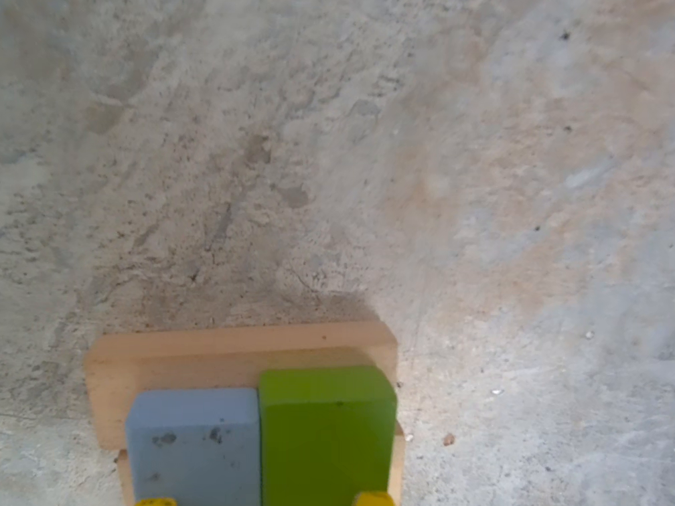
more distant: pixel column 408, row 248 or pixel column 124, row 400 = pixel column 408, row 248
foreground pick, pixel column 651, row 54 vs pixel column 272, row 454 = pixel column 272, row 454
sensor-to-green bar at column 324, row 455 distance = 3.7 in
lens-to-pixel column 559, row 244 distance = 5.0 in
depth at the light-blue bar at column 195, row 462 = 3.5 in
pixel column 619, row 58 distance from viewpoint = 4.7 in
depth reading for pixel column 601, row 131 = 4.9 in
distance between the green bar at column 324, row 455 and the light-blue bar at column 195, row 462 = 1.1 in
